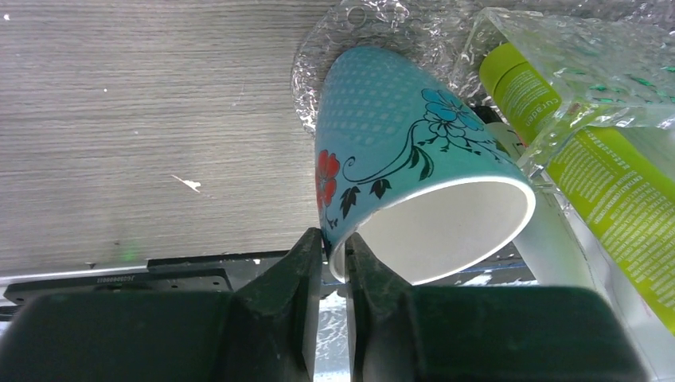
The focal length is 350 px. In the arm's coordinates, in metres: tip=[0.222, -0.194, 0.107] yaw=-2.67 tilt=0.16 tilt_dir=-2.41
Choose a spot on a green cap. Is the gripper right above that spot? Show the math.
Green cap: at (505, 57)
Spot straight below the gripper: (310, 111)
Error right in the image ≈ 0.102 m
Error up in the image ≈ 0.038 m
Image right, in the arm's axes = (cos(yaw), sin(yaw)) = (cos(-2.67), sin(-2.67)) = (-0.891, -0.454)
Image up, in the arm's axes = (-sin(yaw), cos(yaw)) = (0.454, -0.891)
Move = error right · image right + error up · image up = 0.102 · (-0.891, -0.454) + 0.038 · (0.454, -0.891) = (-0.074, -0.080) m
New position = tip + move = (0.222, -0.194) + (-0.074, -0.080) = (0.148, -0.274) m
Length of the move = √((-0.074)² + (-0.080)²) = 0.109 m
Lined up (within 0.02 m)? 0.109 ≥ 0.02, so no
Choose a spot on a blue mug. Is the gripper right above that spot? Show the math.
Blue mug: at (423, 186)
Spot straight below the gripper: (310, 111)
Error right in the image ≈ 0.027 m
Error up in the image ≈ 0.044 m (measured in the arm's xy plane; from this camera angle, the point appears below the landing spot)
Image right, in the arm's axes = (cos(yaw), sin(yaw)) = (cos(-2.67), sin(-2.67)) = (-0.891, -0.454)
Image up, in the arm's axes = (-sin(yaw), cos(yaw)) = (0.454, -0.891)
Move = error right · image right + error up · image up = 0.027 · (-0.891, -0.454) + 0.044 · (0.454, -0.891) = (-0.004, -0.051) m
New position = tip + move = (0.222, -0.194) + (-0.004, -0.051) = (0.218, -0.245) m
Length of the move = √((-0.004)² + (-0.051)²) = 0.051 m
Lined up (within 0.02 m)? 0.051 ≥ 0.02, so no
